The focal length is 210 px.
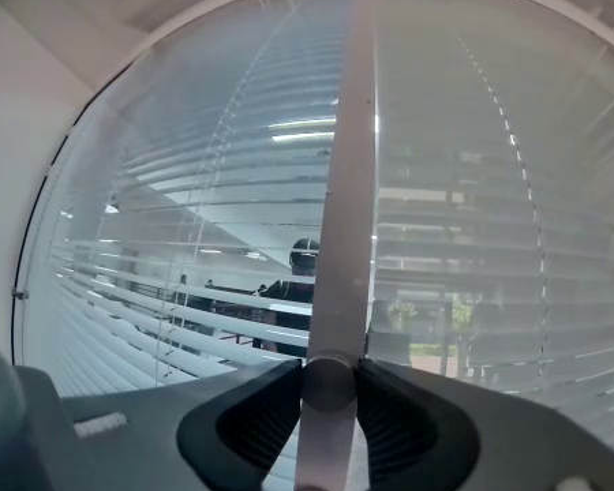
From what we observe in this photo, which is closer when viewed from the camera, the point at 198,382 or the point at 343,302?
the point at 198,382

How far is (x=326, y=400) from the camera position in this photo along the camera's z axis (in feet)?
0.290

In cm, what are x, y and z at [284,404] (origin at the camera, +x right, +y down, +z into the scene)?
(-1.2, 7.1, 7.9)

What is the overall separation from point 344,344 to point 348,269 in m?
0.039

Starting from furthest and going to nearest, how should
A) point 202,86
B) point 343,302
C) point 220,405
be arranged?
1. point 202,86
2. point 343,302
3. point 220,405

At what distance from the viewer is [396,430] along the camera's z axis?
55 millimetres

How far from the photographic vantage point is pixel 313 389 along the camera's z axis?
90 millimetres

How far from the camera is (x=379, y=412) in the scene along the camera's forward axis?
0.068 metres

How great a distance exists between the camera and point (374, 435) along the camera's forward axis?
0.067m

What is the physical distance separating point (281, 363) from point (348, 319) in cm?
3.9

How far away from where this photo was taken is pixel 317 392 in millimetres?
90

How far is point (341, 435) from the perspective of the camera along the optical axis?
8.3 centimetres

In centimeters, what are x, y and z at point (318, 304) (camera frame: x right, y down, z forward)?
(0.6, 3.1, 10.4)

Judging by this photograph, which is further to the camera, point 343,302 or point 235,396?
point 343,302

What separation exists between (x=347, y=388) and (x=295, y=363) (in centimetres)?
2.9

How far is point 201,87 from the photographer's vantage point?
29.5 centimetres

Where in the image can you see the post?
(349,165)

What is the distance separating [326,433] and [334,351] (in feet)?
0.158

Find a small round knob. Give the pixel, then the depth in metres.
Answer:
[326, 381], 0.090 metres
